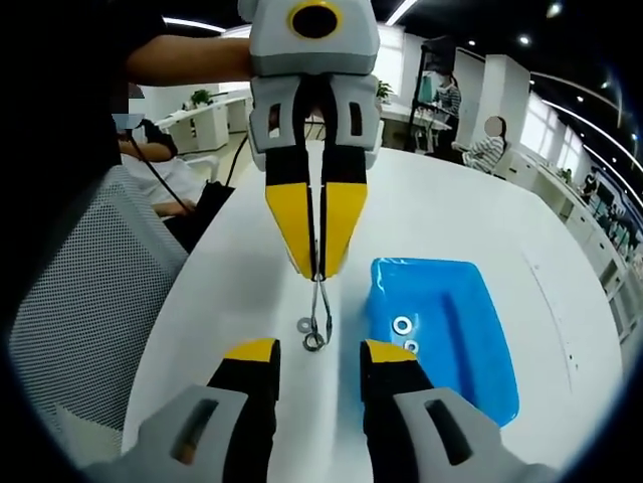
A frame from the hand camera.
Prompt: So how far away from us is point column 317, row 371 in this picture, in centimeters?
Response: 15.9

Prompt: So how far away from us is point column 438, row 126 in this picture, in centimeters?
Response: 162.0

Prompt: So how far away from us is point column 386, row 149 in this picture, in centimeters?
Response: 60.2

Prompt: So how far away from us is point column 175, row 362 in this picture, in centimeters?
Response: 14.4

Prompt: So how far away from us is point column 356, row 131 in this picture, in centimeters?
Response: 10.7

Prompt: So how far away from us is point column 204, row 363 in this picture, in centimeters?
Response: 15.1

